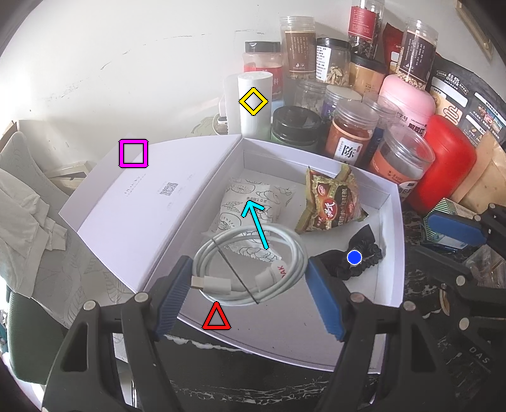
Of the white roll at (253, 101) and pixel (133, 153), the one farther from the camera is pixel (133, 153).
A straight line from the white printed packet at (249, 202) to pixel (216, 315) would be one hundred twenty-seven millimetres long.
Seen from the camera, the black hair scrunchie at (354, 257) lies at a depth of two hundred three millimetres.
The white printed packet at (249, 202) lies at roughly two hundred nine millimetres from the camera.
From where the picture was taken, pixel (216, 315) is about one hundred seventy-nine millimetres away.
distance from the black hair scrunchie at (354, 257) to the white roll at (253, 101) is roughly two hundred forty-three millimetres
